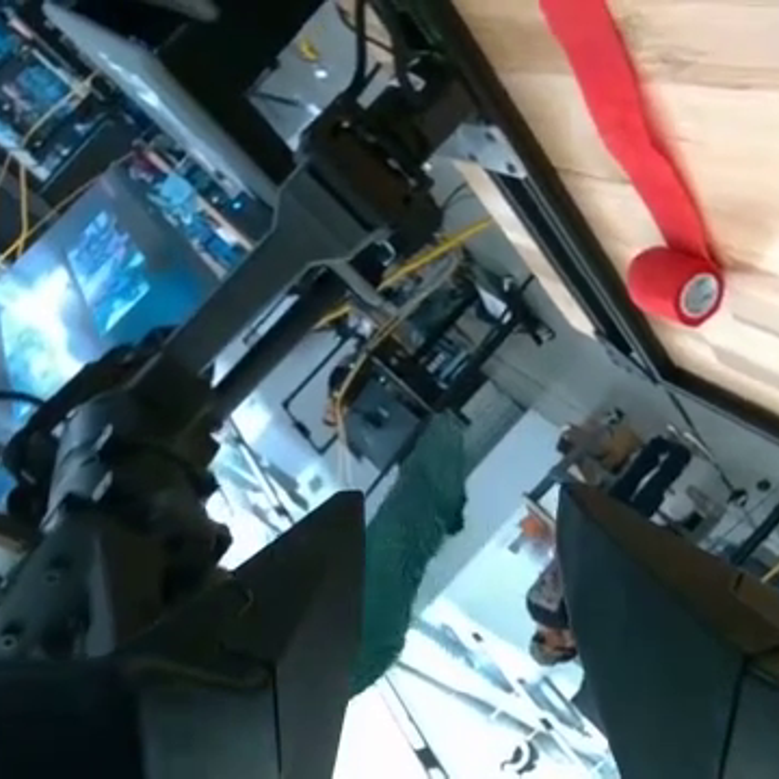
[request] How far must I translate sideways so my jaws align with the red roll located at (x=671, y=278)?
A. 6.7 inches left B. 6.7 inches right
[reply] B
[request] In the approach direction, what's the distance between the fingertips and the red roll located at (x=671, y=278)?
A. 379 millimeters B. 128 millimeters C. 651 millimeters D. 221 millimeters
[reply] A
